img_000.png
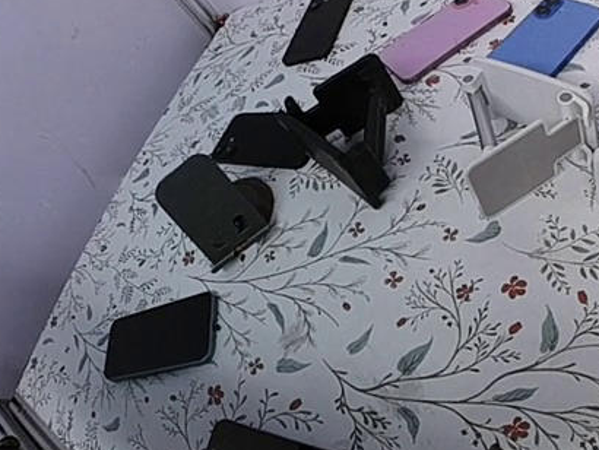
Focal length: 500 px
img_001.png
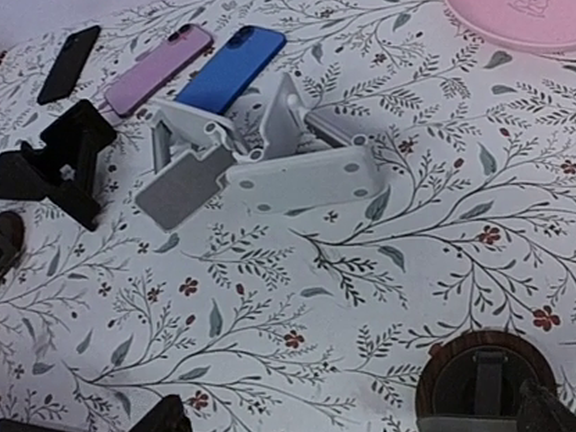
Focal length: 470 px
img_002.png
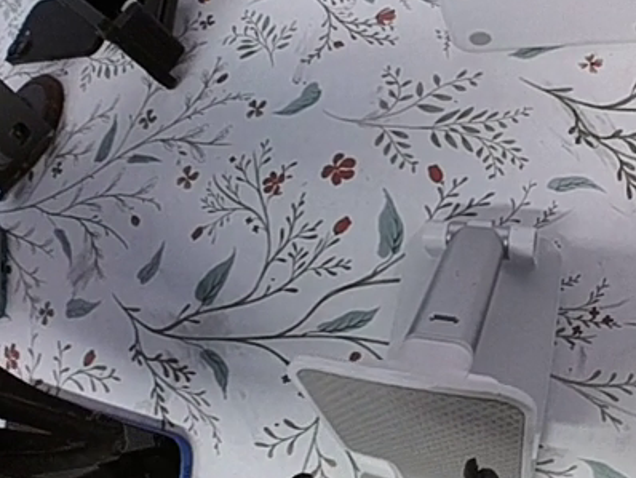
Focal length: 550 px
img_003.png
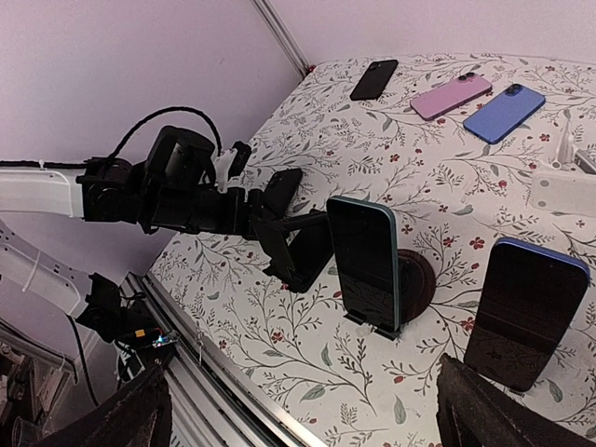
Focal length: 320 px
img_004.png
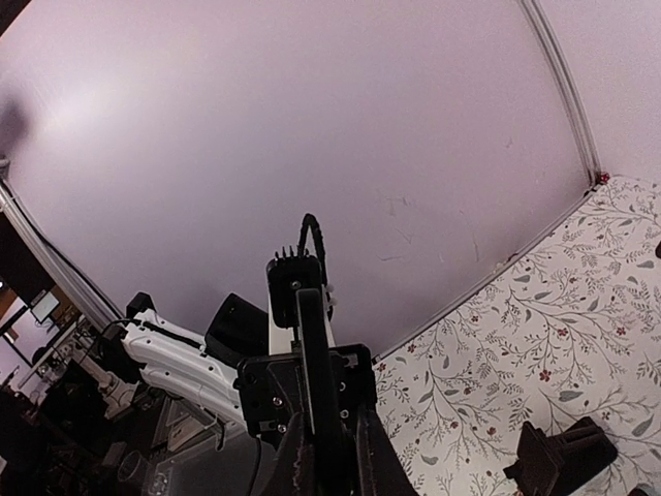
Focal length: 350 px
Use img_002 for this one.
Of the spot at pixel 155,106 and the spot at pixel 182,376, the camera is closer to the spot at pixel 182,376.
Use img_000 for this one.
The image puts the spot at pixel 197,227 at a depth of 46.2 centimeters.
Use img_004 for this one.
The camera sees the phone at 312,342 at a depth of 9.9 centimeters.
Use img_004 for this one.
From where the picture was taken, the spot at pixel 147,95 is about 48.0 centimeters away.
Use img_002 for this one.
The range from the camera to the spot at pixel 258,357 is 25.0 centimeters.
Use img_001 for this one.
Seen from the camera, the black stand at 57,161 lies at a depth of 48.5 centimeters.
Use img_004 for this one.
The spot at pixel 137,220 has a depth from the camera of 54.3 centimeters.
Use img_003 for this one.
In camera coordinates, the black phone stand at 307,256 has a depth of 42.3 centimeters.
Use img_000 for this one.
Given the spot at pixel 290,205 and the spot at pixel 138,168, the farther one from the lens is the spot at pixel 138,168.
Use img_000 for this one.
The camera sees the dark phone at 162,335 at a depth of 46.2 centimeters.
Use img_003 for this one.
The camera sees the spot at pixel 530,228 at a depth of 29.6 centimeters.
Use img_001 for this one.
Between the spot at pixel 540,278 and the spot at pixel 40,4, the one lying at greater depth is the spot at pixel 40,4.
